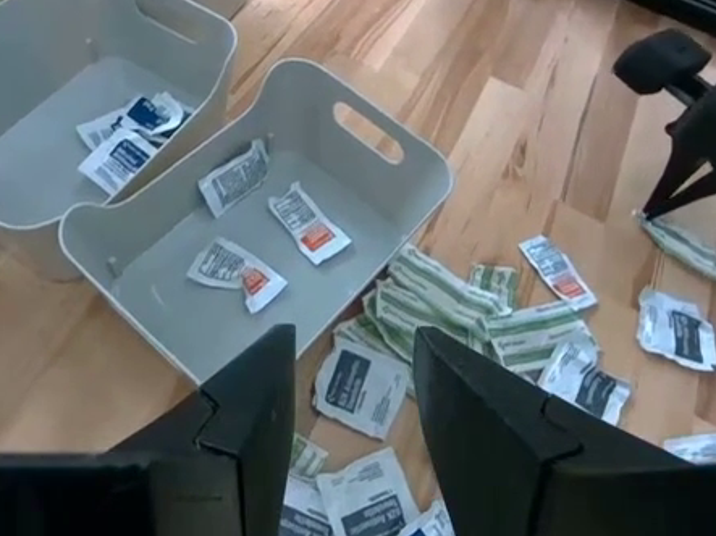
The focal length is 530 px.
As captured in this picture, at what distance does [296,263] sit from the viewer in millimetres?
352

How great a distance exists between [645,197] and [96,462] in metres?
0.49

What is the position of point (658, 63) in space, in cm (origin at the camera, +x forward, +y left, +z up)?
(38.1, -20.7, 14.2)

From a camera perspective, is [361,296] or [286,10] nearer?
[361,296]

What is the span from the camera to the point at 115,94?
1.258 ft

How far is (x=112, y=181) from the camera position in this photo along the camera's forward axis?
0.34m

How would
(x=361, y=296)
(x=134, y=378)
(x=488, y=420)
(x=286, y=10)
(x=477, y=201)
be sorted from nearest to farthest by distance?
(x=488, y=420) < (x=134, y=378) < (x=361, y=296) < (x=477, y=201) < (x=286, y=10)

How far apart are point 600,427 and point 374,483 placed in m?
0.26

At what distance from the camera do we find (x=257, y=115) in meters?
0.34

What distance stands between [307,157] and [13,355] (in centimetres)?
23.4

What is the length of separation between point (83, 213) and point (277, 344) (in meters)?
0.21

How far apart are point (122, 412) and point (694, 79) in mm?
440

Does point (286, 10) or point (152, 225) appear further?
point (286, 10)

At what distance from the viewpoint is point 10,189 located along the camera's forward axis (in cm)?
33.1

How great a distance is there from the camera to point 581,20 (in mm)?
552

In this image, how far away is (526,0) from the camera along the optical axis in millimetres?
549

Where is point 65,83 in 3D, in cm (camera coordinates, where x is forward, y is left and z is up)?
(37.7, 22.4, 14.2)

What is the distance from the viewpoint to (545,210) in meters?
0.42

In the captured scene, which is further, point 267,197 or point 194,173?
point 267,197

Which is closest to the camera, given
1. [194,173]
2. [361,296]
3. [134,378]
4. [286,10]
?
[134,378]

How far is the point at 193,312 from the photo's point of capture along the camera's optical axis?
32.1cm

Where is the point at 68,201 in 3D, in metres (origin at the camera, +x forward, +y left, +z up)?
(0.336, 0.197, 0.046)

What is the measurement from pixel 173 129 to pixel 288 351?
1.017 ft
